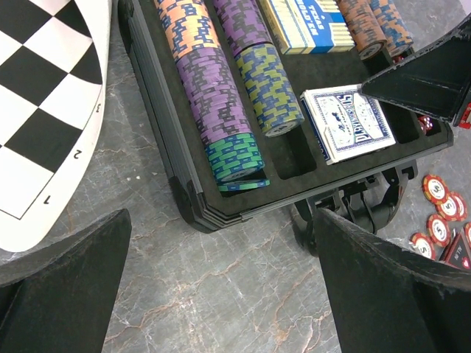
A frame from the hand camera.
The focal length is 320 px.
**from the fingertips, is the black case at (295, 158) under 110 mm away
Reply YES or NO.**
NO

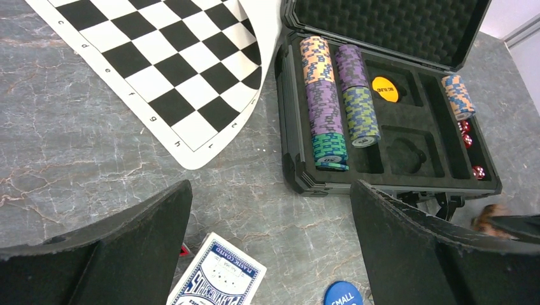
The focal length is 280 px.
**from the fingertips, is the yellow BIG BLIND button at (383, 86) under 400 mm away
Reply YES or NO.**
YES

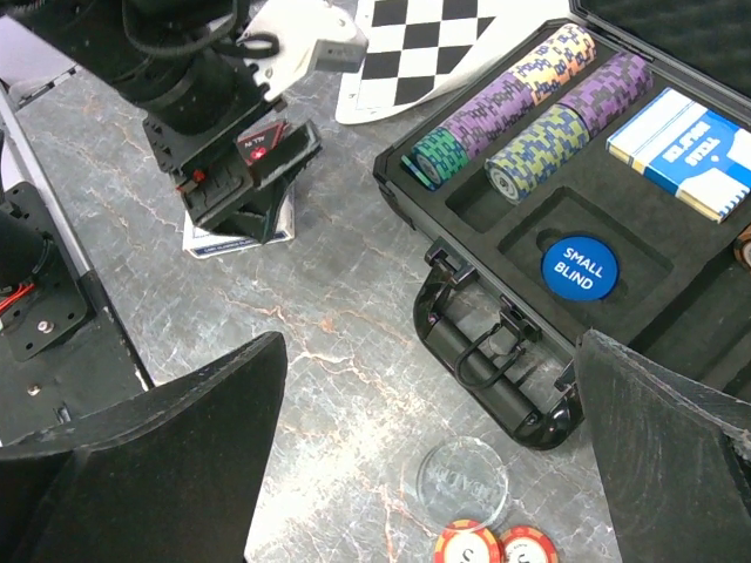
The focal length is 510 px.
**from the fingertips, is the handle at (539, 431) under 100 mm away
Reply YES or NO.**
NO

